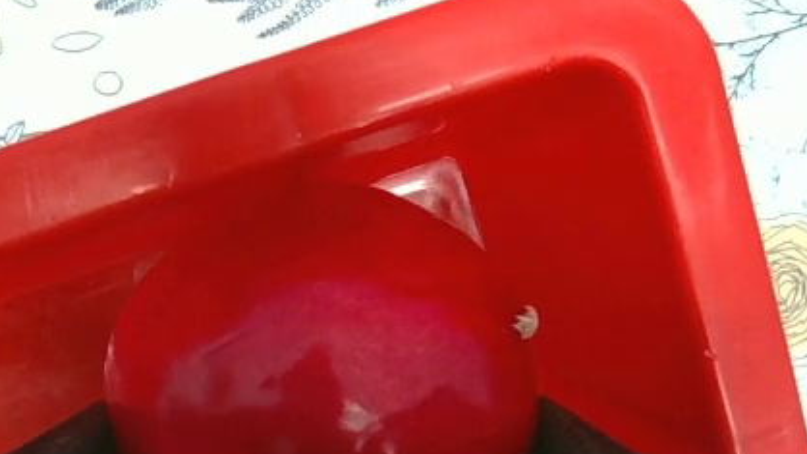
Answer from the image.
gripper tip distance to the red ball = 4 centimeters
